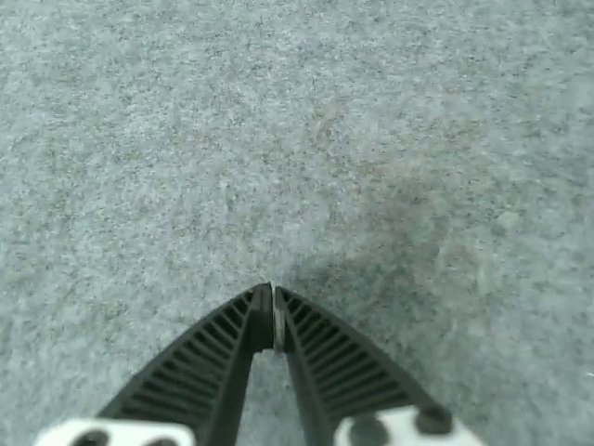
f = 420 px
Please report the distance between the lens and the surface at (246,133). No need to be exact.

22 cm

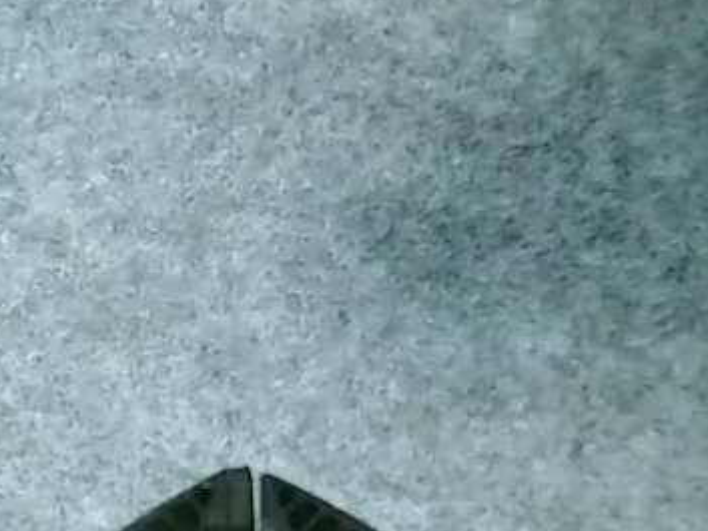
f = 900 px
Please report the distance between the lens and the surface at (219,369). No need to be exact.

18 cm

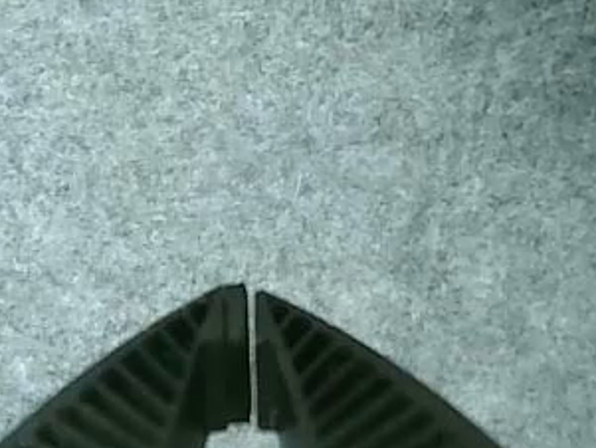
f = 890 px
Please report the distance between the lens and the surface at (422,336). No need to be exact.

22 cm

